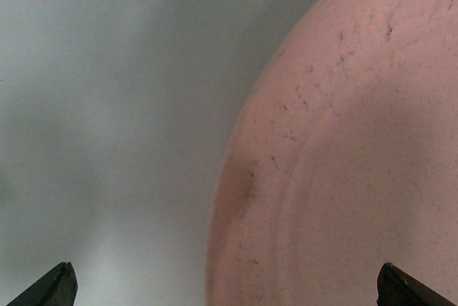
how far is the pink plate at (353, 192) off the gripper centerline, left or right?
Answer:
5.3 centimetres to the right
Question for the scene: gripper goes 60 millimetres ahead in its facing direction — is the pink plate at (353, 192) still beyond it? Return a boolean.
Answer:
False
